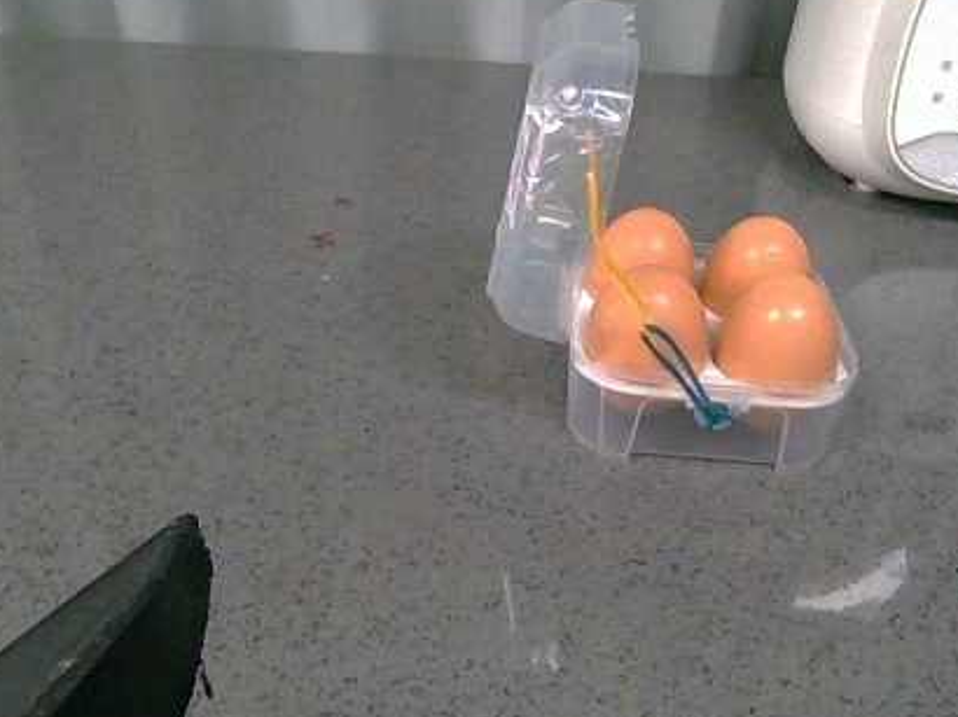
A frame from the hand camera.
**What would you say the width of the egg at (779, 335) is? Tell me briefly.**
3.8 cm

